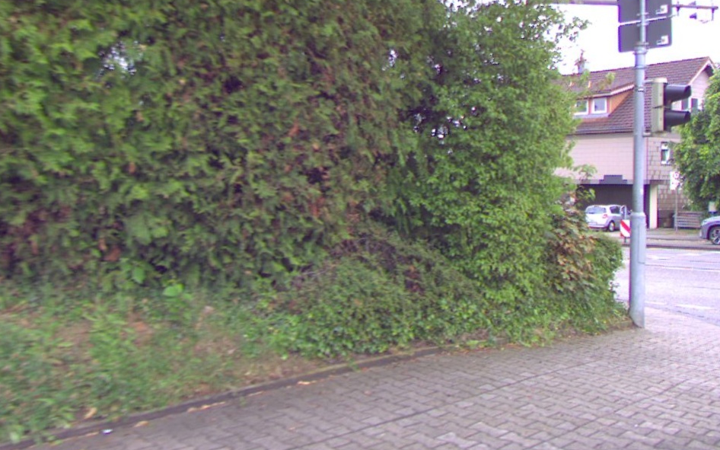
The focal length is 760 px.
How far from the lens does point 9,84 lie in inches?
160

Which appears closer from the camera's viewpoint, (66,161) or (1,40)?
(1,40)

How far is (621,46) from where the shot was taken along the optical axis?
30.3 ft

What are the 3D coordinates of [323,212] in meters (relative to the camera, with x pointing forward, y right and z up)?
(5.57, -0.27, 0.09)

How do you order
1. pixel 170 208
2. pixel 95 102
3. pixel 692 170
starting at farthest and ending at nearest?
pixel 692 170 → pixel 170 208 → pixel 95 102

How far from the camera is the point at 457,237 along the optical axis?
6987 millimetres

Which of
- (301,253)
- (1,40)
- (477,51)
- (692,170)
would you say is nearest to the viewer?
(1,40)

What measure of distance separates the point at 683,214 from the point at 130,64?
45377mm

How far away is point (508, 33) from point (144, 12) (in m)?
3.97

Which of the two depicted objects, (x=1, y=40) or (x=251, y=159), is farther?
(x=251, y=159)

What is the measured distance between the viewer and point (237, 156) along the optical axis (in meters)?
4.91

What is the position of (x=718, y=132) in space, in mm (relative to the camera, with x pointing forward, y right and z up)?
(37429, 16332, 4207)

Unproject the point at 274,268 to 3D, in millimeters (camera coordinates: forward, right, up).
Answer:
(5450, -625, -298)

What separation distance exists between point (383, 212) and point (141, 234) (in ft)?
8.92

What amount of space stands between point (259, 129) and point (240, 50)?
0.53 metres

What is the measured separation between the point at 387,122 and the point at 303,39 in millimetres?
1694

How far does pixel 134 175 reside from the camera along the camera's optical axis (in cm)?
467

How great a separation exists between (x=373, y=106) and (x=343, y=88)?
0.51 meters

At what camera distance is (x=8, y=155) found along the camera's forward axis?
13.5 ft

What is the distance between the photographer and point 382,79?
20.0 feet

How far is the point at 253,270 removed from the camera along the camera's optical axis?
17.8ft

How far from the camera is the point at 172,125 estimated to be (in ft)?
15.3

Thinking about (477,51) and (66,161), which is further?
(477,51)
